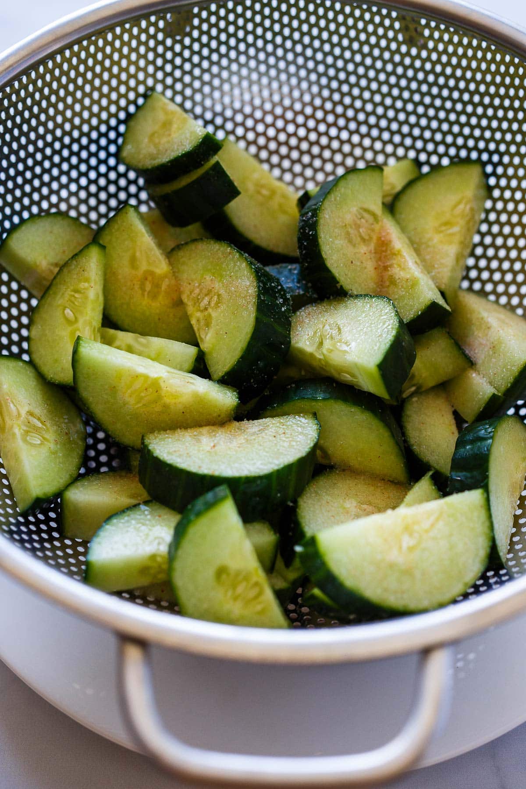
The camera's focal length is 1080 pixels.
1. Range to the cucumber @ <402, 555> in centimeters?
25.5 cm
2. Which one's further back, the spot at <459, 513> or the spot at <478, 613>?
the spot at <459, 513>
3. I'd like the distance from the camera to the spot at <423, 313>. (Unit: centimeters)
32.1 cm
4. What's the depth to the spot at <376, 551> in centimeters?
25.6 cm
5. Please give distance of the cucumber @ <402, 555> from the spot at <423, 313>. (Unit: centimeters)
9.2 cm
